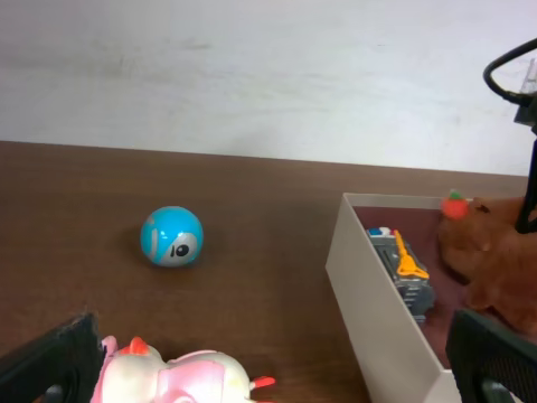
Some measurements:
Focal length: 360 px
In the photo, does the ball at (171,237) appear to the left of the hand?
Yes.
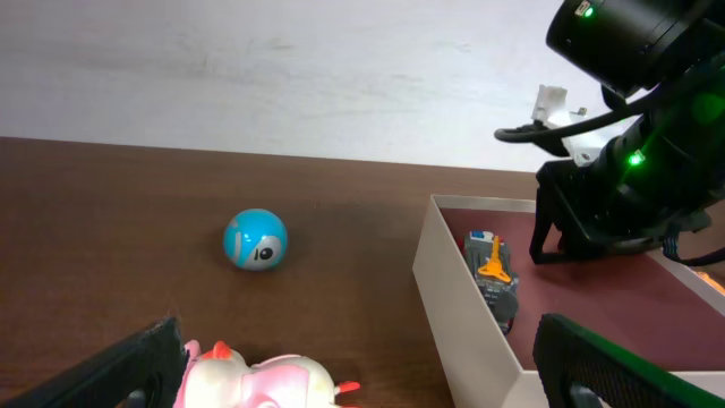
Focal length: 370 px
In the photo, does the blue ball at (255,240) appear to the left of the hand?
Yes.
